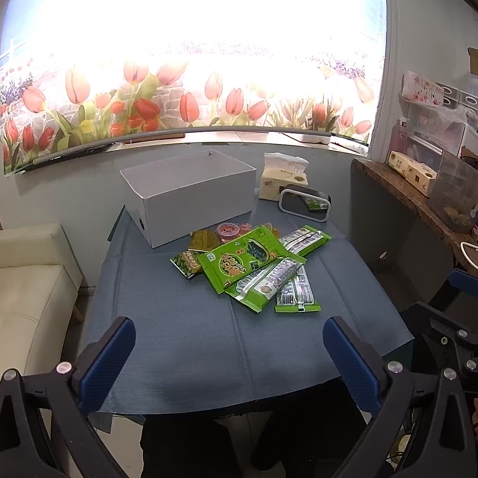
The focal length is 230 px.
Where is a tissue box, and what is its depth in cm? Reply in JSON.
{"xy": [283, 170], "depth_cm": 62.6}
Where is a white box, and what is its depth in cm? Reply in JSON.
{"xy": [179, 195], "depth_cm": 44.2}
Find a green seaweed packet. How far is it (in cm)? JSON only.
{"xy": [295, 297], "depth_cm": 37.5}
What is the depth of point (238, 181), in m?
0.521
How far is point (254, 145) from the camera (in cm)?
72.9
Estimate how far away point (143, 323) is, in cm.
33.7
